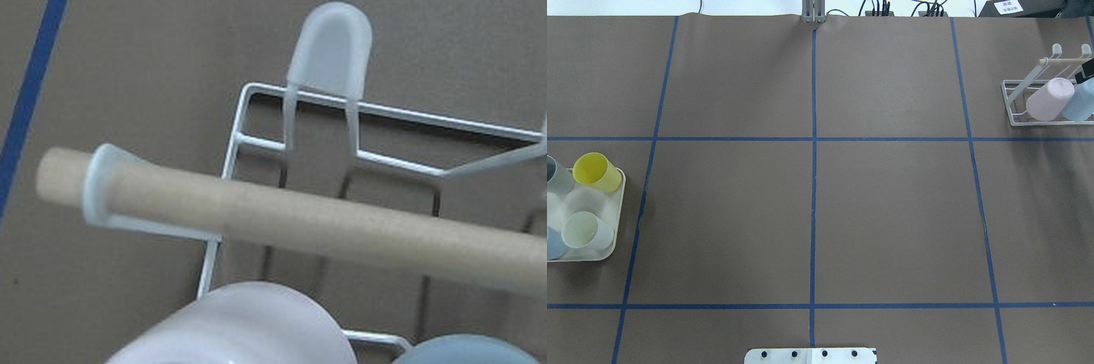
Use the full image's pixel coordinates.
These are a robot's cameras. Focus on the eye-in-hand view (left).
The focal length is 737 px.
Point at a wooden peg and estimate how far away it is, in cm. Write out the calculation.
Position in the image: (444, 250)
Endpoints: (463, 282), (473, 225)
Span in pixels = √((473 - 463)² + (282 - 225)²) = 58 px
Physical span ≈ 1.3 cm
Depth = focal length · physical span / span in pixels = 737 · 1.3 / 58 = 16.5 cm
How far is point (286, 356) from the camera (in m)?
0.20
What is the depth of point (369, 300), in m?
0.33
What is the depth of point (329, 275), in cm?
33.6
